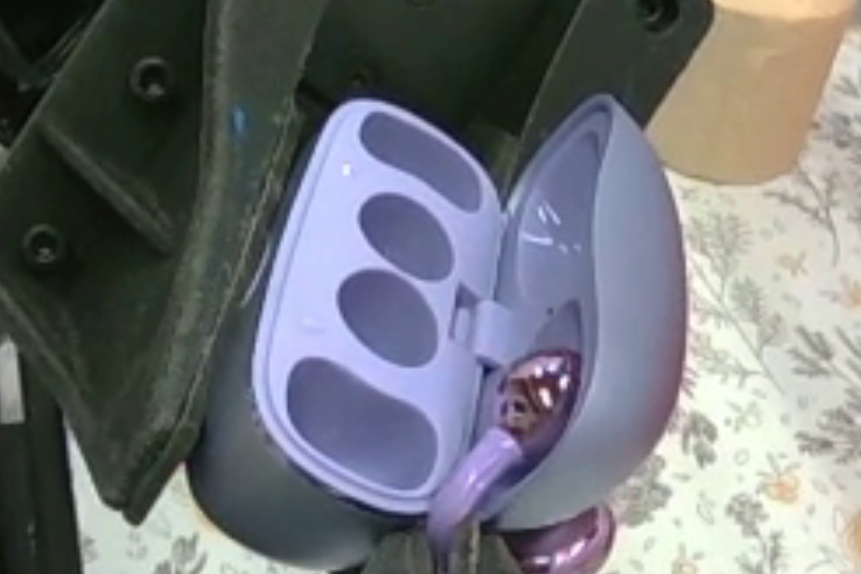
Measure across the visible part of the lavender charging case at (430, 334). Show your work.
Physical size ≈ 4.9 cm
Opposite edges: (230, 337), (685, 331)
Size in the image = √((685 − 230)² + (337 − 331)²) = 455 px
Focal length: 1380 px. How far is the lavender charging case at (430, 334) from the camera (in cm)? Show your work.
Distance from the camera = focal length × physical size / size in the image = 1380 × 4.9 / 455 = 14.9 cm
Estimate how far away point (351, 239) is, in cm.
16.0
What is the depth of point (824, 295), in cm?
69.8
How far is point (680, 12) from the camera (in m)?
0.22
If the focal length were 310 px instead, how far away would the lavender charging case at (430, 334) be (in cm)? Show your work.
Distance from the camera = focal length × physical size / size in the image = 310 × 4.9 / 455 = 3.3 cm
